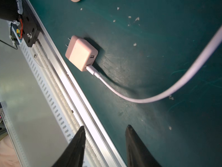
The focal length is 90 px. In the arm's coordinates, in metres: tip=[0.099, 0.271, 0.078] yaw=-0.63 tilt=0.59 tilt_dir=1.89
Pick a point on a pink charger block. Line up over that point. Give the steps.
Pink charger block: at (81, 53)
Spot straight below the gripper: (124, 105)
Offset right in the picture ≈ -0.067 m
Offset up in the picture ≈ 0.080 m
Picture right, in the arm's axes = (cos(yaw), sin(yaw)) = (cos(-0.63), sin(-0.63)) = (0.808, -0.589)
Picture up, in the arm's axes = (-sin(yaw), cos(yaw)) = (0.589, 0.808)
Move = offset right * picture right + offset up * picture up = -0.067 * (0.808, -0.589) + 0.080 * (0.589, 0.808) = (-0.007, 0.104) m
New position = tip + move = (0.099, 0.271) + (-0.007, 0.104) = (0.092, 0.375) m
Distance to move = sqrt((-0.007)^2 + 0.104^2) = 0.104 m
Lined up to begin with (within 0.02 m)? 0.104 >= 0.02, so no
